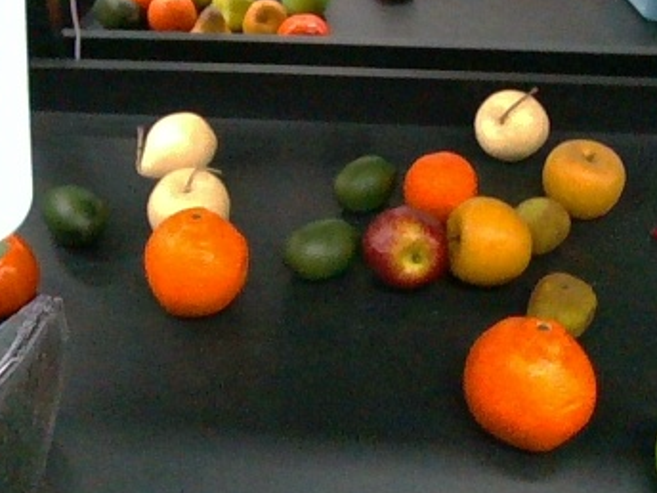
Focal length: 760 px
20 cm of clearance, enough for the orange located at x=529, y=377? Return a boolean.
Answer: true
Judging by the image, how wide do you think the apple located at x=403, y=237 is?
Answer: About 8 cm.
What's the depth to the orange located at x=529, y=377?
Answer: Somewhere near 56 cm.
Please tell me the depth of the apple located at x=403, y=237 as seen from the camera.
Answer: About 72 cm from the camera.
